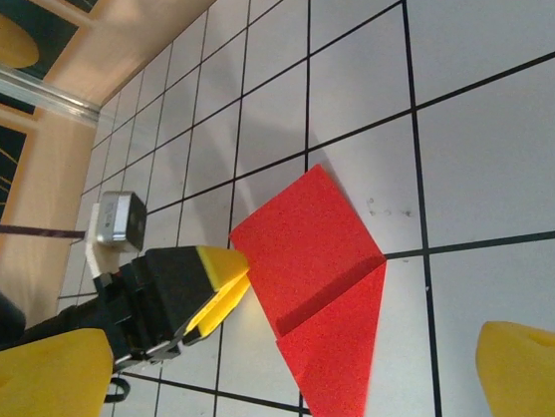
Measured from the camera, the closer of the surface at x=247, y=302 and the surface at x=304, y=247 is the surface at x=304, y=247.
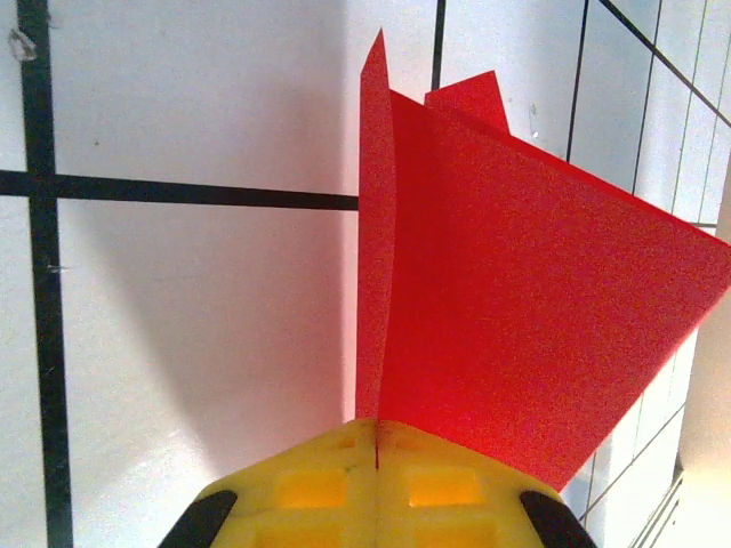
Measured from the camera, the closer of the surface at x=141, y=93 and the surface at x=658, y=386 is the surface at x=141, y=93.
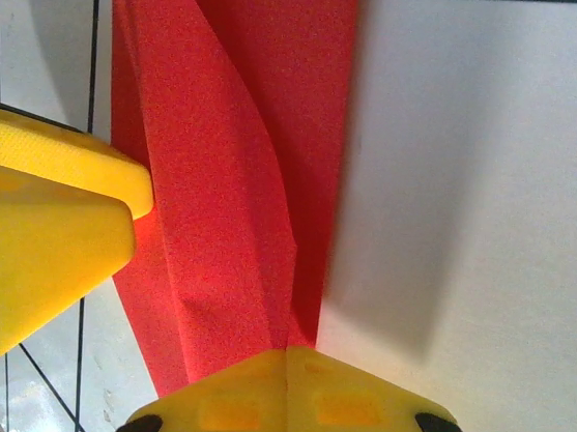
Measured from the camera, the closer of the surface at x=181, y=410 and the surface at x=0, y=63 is the surface at x=181, y=410.
